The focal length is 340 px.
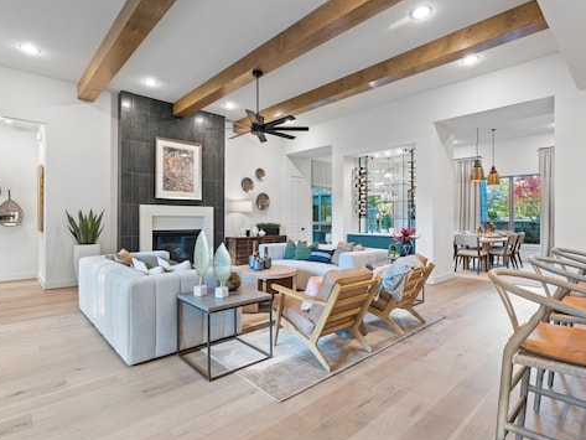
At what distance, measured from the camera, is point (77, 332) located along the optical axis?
3.46 m

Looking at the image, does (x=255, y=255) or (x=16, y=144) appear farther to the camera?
(x=16, y=144)

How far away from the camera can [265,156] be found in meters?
8.72

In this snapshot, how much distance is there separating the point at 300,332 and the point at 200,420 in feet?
3.60

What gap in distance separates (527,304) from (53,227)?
7.27 metres

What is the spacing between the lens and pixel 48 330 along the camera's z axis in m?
3.54

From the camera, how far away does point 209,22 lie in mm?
3920

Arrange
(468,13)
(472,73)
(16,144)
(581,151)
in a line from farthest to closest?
(16,144) > (472,73) > (581,151) > (468,13)

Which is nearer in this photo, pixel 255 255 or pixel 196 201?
pixel 255 255

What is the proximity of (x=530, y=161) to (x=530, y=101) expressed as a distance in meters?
4.20

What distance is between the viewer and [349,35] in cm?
414

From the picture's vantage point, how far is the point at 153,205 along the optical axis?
644 centimetres

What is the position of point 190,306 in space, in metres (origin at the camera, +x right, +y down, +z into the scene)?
(-0.90, 0.76, 2.96)

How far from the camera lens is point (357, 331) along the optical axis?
295 cm

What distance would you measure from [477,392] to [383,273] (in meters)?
1.26

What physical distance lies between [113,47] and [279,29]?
1.99 metres

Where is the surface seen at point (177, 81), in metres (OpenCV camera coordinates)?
(-1.89, -2.28, 5.61)

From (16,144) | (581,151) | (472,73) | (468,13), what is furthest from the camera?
(16,144)

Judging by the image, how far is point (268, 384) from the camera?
2.38 metres

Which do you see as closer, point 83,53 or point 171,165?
point 83,53

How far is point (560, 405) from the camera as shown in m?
2.15

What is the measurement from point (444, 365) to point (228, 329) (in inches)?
75.0

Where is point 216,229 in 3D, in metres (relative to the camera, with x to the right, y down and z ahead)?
(-1.66, 0.21, 7.34)
